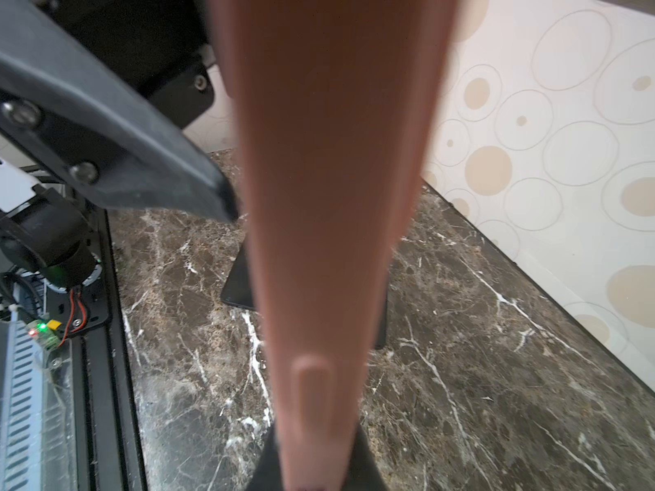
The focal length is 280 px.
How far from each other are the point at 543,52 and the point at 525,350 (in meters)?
0.491

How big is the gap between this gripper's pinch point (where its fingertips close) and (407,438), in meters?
0.356

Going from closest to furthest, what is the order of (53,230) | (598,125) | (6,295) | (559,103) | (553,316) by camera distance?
(53,230)
(6,295)
(598,125)
(559,103)
(553,316)

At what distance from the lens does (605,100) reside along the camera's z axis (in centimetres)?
45.5

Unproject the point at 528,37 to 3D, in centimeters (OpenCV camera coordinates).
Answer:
(36.4, -35.5, 51.1)

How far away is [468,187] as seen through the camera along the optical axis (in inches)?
27.16

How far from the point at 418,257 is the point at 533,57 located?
1.302 ft

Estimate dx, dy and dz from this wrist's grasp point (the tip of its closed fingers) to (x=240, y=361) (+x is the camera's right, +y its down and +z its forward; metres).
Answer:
(-0.121, 0.107, 0.297)

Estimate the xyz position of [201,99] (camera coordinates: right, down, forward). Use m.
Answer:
(-0.060, -0.065, 0.127)

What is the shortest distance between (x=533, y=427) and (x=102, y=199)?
0.556 metres

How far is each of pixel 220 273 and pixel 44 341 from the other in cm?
23.3

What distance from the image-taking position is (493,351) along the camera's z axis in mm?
474

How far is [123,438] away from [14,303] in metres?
0.483

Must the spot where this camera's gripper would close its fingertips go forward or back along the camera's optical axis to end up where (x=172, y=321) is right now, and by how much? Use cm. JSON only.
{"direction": "forward", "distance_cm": 31.4}

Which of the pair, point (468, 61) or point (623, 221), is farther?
point (468, 61)

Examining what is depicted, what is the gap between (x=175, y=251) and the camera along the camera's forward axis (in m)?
0.482

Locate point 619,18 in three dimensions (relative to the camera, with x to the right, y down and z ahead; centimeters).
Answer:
(42.7, -31.2, 41.7)

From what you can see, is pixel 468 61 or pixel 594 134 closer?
pixel 594 134

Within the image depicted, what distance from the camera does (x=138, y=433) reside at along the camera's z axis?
0.236 ft

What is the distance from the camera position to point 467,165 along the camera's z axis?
2.215ft

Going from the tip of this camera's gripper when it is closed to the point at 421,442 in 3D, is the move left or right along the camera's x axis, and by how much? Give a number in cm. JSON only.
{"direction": "right", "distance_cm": 12.8}

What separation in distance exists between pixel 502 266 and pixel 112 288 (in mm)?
733

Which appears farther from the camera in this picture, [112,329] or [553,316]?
[553,316]

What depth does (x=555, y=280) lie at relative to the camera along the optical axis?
58.9cm

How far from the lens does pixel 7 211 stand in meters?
0.296

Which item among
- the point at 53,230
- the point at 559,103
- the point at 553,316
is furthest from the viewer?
the point at 553,316

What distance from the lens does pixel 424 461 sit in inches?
14.21
